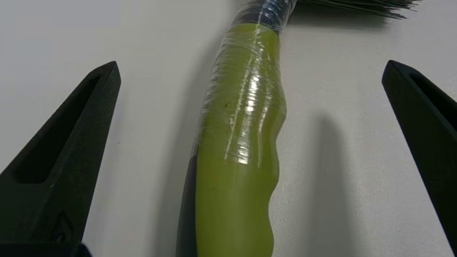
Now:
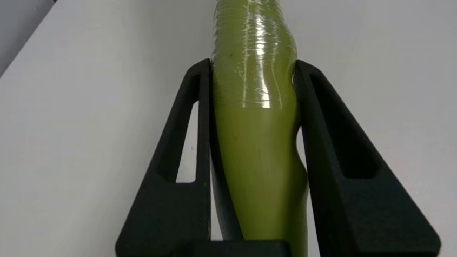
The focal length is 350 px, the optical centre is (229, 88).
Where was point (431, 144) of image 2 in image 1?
hidden
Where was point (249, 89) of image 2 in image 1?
moved
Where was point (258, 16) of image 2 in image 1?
moved
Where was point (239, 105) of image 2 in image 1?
moved
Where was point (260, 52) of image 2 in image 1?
moved
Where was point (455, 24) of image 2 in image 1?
out of view
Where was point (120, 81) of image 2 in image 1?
out of view
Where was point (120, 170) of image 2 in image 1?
out of view
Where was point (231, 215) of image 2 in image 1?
on the gripper
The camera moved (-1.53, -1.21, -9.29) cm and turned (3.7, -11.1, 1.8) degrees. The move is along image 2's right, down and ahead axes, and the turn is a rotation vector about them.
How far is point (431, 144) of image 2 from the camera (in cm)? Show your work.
Match in image 1: hidden, so can't triangulate
Depth: about 21.9 cm
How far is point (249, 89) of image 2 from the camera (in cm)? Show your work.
Match in image 1: it moved, so can't triangulate
Depth: about 10.4 cm
